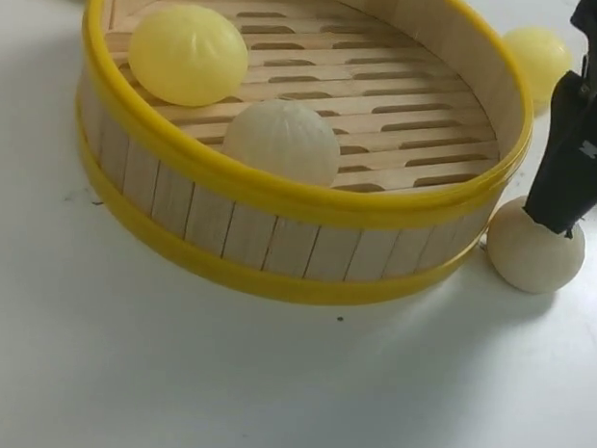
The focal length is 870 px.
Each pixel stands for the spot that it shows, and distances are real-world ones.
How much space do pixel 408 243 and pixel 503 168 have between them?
0.056 m

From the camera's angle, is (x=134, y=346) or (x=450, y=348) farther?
(x=450, y=348)

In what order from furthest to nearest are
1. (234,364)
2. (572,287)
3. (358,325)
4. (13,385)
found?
(572,287), (358,325), (234,364), (13,385)

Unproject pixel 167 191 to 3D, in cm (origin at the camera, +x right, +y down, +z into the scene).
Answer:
(-5.5, -1.4, 37.6)

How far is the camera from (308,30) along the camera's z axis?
50.0 centimetres

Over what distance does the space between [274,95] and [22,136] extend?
12.1 centimetres

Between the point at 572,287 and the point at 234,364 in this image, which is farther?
the point at 572,287

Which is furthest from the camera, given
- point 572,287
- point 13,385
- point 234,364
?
point 572,287

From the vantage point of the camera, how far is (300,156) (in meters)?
0.380

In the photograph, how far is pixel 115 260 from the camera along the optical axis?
1.287ft

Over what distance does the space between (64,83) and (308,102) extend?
4.89 inches

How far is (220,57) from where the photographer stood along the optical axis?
0.416m

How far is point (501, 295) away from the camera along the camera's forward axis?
430 mm

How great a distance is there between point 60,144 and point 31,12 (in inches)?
4.13

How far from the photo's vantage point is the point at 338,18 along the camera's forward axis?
0.516m

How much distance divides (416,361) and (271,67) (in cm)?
17.6

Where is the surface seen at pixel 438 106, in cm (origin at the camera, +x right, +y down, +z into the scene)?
(7.7, -6.5, 47.8)

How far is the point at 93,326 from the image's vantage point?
366 millimetres

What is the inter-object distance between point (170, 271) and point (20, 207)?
0.071 metres

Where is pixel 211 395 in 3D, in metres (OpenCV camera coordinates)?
(-0.035, 0.069, 0.355)

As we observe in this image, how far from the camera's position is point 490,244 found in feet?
1.414

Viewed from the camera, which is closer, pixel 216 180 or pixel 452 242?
pixel 216 180

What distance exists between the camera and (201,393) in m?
0.355
